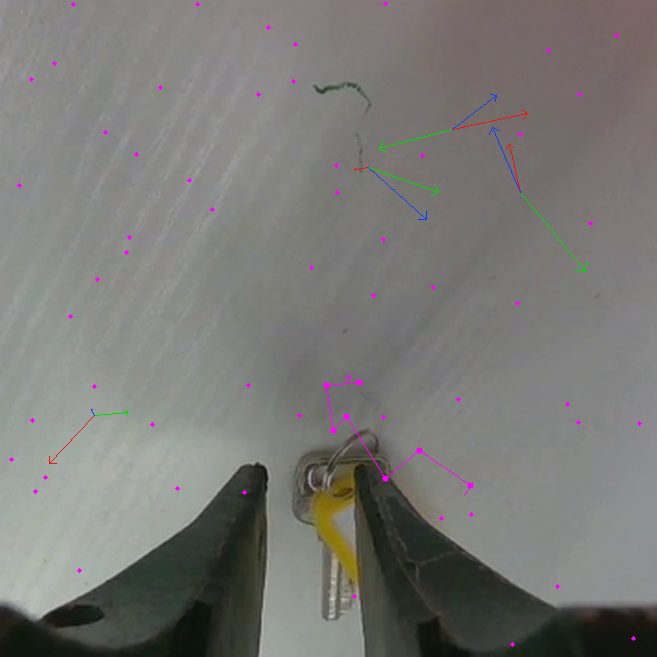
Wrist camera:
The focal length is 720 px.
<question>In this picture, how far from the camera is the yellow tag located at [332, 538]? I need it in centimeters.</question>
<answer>about 17.5 centimeters</answer>
